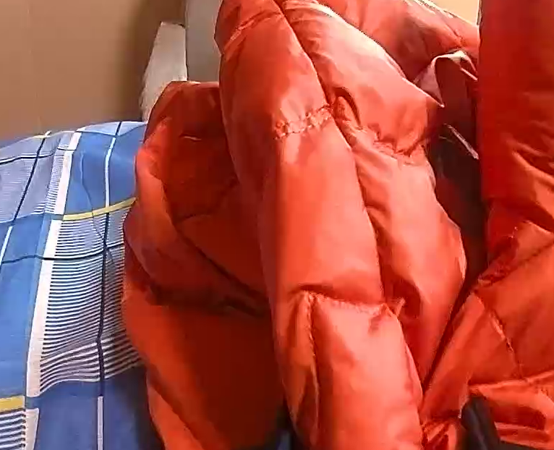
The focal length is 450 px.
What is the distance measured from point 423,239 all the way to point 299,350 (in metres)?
0.039

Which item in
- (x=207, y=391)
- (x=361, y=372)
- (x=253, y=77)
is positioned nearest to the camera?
(x=361, y=372)

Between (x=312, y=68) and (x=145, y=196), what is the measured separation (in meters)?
0.080

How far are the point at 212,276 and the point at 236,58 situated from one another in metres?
0.070

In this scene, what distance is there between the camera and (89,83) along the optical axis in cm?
127.6

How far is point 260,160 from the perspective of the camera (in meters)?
0.105

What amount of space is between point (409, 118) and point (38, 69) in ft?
4.755

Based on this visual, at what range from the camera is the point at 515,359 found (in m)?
0.093

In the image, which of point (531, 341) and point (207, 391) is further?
point (207, 391)

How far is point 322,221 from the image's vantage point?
95 mm

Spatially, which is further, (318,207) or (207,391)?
(207,391)

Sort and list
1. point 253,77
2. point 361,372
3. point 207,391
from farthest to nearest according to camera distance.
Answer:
point 207,391 → point 253,77 → point 361,372

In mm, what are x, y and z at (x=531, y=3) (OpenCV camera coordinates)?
(65, -65, 98)

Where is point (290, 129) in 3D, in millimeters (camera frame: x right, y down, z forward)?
(2, -22, 101)

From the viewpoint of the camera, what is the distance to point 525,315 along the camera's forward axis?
0.092 m

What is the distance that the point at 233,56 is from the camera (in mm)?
117

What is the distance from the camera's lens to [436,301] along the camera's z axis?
0.320 feet

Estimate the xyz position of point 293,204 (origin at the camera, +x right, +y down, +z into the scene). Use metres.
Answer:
(0.003, -0.004, 0.096)

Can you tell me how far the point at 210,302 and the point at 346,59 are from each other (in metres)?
0.089

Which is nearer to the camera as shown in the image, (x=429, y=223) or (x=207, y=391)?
(x=429, y=223)

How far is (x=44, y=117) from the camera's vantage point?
51.42 inches

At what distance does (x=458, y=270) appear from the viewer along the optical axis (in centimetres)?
10.4

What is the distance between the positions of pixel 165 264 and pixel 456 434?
4.26 inches
